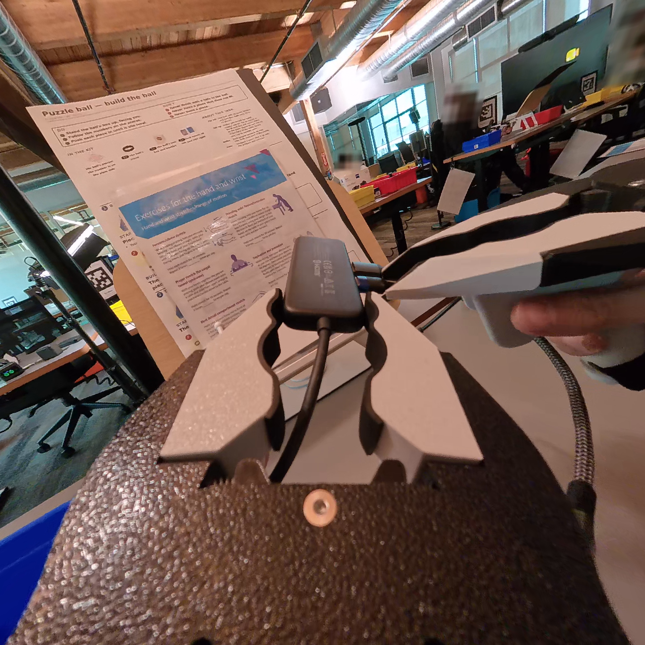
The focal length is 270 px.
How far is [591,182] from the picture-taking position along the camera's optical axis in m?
0.141

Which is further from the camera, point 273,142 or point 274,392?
point 273,142

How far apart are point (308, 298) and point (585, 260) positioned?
10.9 cm

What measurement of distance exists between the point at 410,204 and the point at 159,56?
4675mm

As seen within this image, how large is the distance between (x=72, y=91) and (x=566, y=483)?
590.7 cm

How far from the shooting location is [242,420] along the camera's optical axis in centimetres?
7.0

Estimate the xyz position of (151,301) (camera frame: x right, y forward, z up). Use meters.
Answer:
(-0.202, 0.320, 0.024)

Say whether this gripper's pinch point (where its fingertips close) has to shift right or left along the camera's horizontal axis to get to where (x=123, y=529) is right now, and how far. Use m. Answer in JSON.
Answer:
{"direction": "left", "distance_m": 0.037}

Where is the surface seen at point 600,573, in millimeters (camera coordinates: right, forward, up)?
(187, 181, -168)

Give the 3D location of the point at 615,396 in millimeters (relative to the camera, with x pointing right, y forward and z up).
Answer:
(299, 276, -75)

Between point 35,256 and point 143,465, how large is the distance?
716 millimetres

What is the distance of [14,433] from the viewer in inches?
98.75

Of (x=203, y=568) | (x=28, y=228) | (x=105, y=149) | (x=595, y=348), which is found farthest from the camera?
(x=28, y=228)

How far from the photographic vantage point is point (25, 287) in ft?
14.266

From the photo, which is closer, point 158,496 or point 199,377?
point 158,496

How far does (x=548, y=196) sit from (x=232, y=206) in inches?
13.37

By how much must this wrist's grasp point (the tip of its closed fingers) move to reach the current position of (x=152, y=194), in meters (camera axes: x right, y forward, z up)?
(-0.217, 0.191, 0.149)

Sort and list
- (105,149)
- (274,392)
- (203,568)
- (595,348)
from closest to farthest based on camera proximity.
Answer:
(203,568) → (274,392) → (595,348) → (105,149)

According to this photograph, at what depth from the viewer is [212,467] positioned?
2.41 inches

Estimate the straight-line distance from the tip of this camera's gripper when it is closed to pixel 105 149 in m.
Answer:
0.397

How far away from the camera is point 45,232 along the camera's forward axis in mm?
527

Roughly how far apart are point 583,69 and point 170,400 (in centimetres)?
649.1

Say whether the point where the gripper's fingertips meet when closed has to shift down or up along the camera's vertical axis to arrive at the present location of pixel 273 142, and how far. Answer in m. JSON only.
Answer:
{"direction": "up", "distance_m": 0.256}

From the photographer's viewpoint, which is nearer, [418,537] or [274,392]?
[418,537]

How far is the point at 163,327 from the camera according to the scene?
1.049ft

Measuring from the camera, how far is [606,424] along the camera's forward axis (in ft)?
0.844

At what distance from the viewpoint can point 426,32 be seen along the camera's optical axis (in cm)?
495.5
